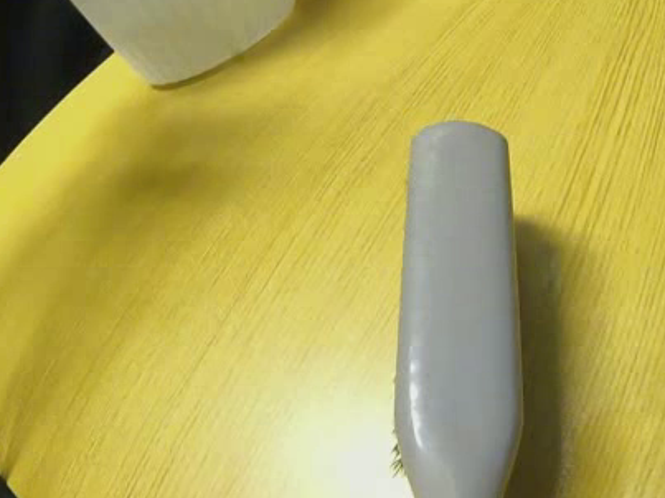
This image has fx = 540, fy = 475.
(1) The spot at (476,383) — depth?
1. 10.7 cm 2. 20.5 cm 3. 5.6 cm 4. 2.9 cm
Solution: 1
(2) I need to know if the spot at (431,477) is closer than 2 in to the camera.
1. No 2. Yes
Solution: 1
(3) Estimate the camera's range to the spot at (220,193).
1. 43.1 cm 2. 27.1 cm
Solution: 2
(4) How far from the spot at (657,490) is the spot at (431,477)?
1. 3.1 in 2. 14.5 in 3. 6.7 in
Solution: 1
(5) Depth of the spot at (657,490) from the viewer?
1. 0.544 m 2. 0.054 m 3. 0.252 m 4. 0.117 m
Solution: 4
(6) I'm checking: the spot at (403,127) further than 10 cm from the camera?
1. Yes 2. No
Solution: 1
